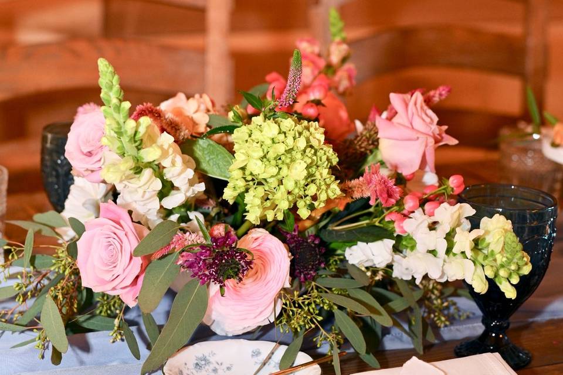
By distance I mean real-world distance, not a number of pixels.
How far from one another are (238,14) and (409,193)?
250 centimetres

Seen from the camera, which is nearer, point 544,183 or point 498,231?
point 498,231

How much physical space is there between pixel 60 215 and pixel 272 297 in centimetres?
31

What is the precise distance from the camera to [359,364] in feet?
2.26

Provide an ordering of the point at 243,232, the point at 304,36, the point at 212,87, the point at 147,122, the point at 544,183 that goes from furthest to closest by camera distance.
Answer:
1. the point at 304,36
2. the point at 212,87
3. the point at 544,183
4. the point at 243,232
5. the point at 147,122

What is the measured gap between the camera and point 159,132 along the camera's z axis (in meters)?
0.60

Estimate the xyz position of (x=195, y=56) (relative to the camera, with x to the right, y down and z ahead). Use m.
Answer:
(-0.20, -0.30, 1.48)

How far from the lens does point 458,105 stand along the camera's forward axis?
3553mm

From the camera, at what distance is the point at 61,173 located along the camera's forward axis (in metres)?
0.95

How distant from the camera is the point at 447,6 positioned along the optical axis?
334 cm

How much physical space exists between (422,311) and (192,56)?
2.99 ft

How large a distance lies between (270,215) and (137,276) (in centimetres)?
15

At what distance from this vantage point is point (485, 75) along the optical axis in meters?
3.54

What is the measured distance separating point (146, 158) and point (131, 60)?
939mm

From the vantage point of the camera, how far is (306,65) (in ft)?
3.14

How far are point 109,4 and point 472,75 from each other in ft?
6.34

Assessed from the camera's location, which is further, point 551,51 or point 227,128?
point 551,51

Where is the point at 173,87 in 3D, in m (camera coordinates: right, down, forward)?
(-0.25, -0.23, 1.48)

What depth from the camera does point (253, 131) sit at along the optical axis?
551 millimetres

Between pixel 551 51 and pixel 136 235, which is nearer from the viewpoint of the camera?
pixel 136 235

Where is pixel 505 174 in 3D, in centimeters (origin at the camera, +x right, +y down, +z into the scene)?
(44, -2, 126)

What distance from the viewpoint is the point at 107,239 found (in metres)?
0.59

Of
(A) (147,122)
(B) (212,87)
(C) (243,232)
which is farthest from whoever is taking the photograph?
(B) (212,87)
